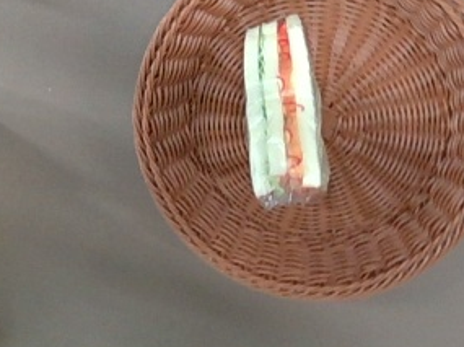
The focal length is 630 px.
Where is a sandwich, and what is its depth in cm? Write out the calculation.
Position in the image: (282, 108)
Edges: (246, 115), (319, 107)
Apparent span = sqrt((319 - 246)^2 + (115 - 107)^2) = 73 px
Real span ≈ 5.3 cm
Depth = focal length * real span / apparent span = 630 * 5.3 / 73 = 45.7 cm
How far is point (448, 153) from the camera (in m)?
0.52
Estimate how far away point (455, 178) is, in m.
0.51
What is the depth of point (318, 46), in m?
0.51
